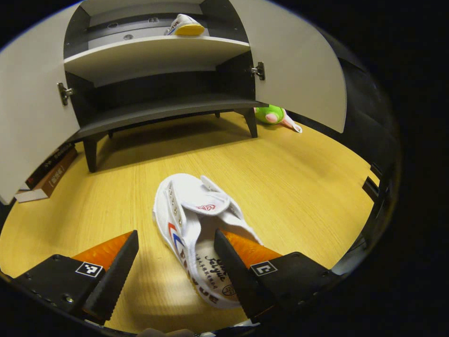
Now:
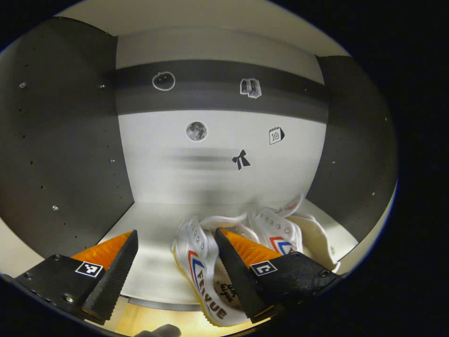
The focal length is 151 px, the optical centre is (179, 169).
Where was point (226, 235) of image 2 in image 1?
on the gripper
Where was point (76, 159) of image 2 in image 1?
out of view
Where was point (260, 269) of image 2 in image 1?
on the gripper
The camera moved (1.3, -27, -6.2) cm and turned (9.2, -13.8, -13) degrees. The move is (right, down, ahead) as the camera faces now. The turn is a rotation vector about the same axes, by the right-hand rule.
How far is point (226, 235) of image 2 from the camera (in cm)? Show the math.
Match in image 1: it moves with the camera, so can't triangulate
Depth by eye: about 12.7 cm
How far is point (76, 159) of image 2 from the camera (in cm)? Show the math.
Match in image 1: out of view, so can't triangulate
Depth by eye: about 16.6 cm
